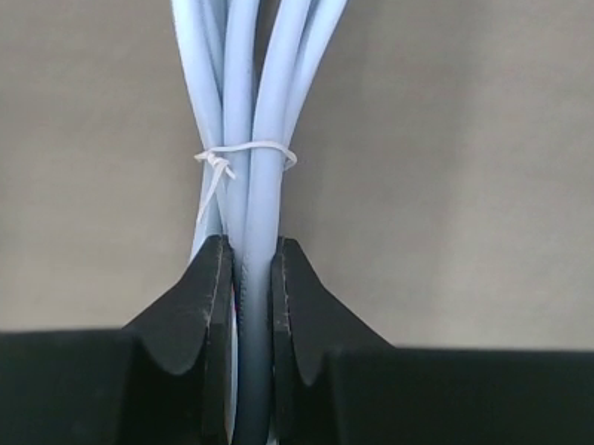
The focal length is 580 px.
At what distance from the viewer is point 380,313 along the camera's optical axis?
186 mm

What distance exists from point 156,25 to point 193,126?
3.3cm

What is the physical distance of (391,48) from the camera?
172 millimetres

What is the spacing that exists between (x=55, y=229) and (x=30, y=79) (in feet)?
0.158

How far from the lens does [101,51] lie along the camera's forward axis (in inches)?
6.84

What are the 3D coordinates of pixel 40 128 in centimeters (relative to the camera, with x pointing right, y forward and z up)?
(-8.1, 17.8, 3.0)

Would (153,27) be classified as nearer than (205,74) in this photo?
No

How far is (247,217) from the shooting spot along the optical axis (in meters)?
0.134

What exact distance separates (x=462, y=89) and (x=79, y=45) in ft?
0.387

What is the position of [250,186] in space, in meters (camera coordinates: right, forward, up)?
(-0.011, 0.134, 0.009)

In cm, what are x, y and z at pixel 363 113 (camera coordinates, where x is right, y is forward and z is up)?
(2.0, 17.6, 3.3)

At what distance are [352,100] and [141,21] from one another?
2.71 inches

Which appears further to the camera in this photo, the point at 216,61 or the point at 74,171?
the point at 74,171

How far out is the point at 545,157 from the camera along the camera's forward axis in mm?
177

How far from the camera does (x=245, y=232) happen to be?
0.134 m

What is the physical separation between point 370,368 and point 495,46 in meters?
0.157

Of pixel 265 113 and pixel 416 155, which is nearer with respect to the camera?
pixel 265 113

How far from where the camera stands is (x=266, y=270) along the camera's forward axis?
0.132 metres

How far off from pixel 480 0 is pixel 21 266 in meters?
0.165

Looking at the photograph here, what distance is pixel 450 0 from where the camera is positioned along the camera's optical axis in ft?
0.557

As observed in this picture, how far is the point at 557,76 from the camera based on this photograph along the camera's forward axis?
6.81 inches
